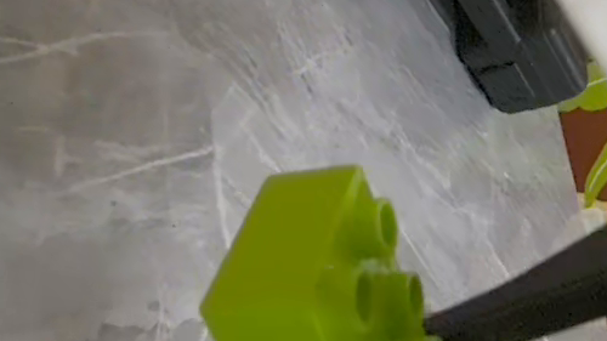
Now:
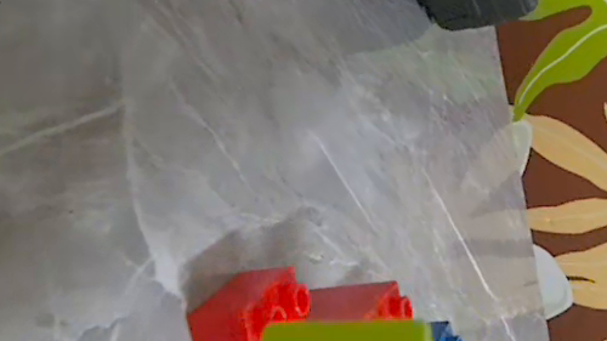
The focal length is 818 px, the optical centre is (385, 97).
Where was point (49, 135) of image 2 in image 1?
[157, 165]
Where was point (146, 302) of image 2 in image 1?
hidden
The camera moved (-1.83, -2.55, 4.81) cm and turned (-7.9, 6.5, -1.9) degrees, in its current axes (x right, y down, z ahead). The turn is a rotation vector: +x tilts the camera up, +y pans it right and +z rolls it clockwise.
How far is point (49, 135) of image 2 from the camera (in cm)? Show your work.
Same point in image 1: (157, 165)
Lens distortion: small
Corrected for the turn = (157, 165) rotated by (7.9, -6.5, 1.9) degrees = (53, 43)
Parallax in y = 43 − 135 = -92 px
Pixels from centre = 43 − 97 = -54 px
Depth = (focal length × move down − pixels from centre × move ahead) ÷ parallax = (818 × (-2.55) − (-54) × 4.81) ÷ (-92) = (-2085.9 − (-259.74)) ÷ (-92) = -1826.16 ÷ (-92) = 19.8 cm
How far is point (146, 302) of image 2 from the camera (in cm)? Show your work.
Same point in image 1: hidden, so can't triangulate
Depth by eye ≈ 21.5 cm
